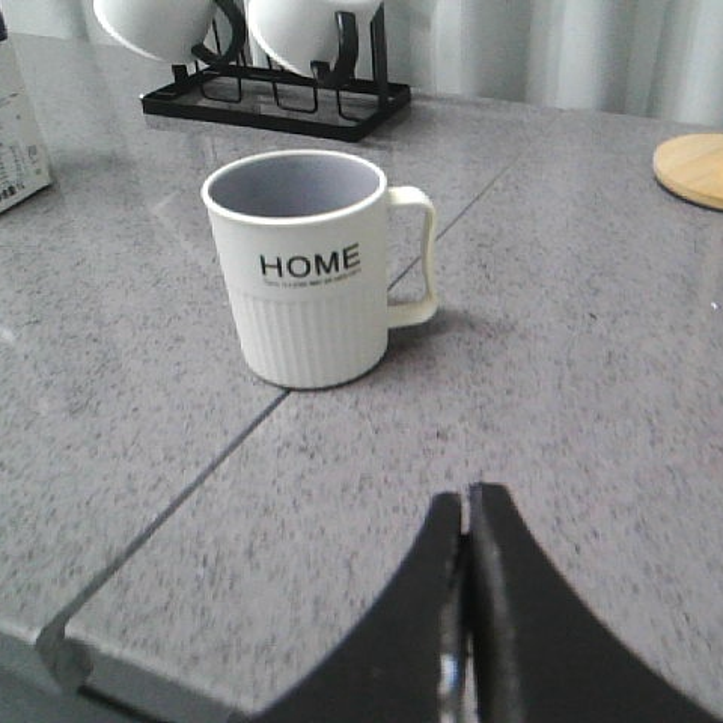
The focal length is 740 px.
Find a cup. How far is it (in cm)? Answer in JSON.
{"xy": [277, 240], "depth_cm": 31.7}
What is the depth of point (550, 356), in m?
0.398
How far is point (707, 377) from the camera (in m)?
0.384
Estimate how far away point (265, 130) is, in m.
0.678
